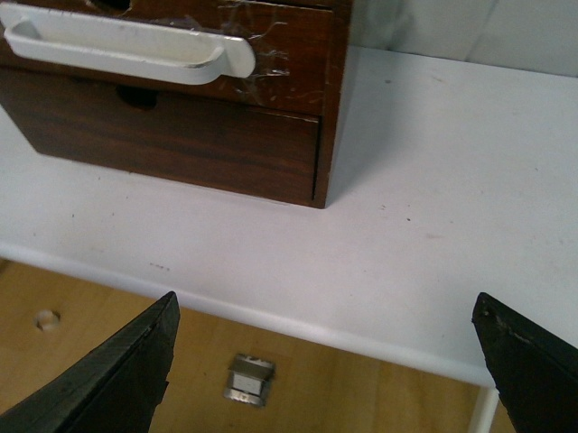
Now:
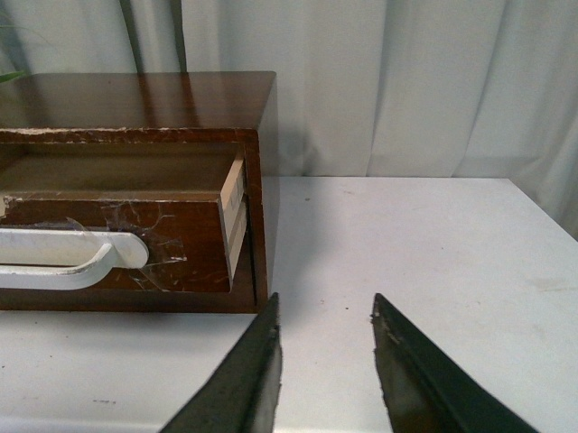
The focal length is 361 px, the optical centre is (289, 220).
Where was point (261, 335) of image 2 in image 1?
on the gripper
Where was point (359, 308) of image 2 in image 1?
[422, 222]
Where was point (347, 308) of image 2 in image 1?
[408, 219]
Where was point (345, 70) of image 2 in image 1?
out of view
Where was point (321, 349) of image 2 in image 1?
[373, 257]
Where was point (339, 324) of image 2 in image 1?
[396, 234]
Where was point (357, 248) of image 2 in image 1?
[434, 152]
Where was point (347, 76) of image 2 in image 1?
out of view
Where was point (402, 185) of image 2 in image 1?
[508, 79]
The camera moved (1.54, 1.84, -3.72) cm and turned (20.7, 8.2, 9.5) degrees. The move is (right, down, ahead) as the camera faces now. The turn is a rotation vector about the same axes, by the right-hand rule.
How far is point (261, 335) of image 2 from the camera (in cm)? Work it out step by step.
Same point in image 1: it moves with the camera, so can't triangulate
Estimated depth ≈ 8.1 cm
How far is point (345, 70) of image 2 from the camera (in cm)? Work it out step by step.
Same point in image 1: out of view, so can't triangulate
Estimated depth ≈ 55.9 cm
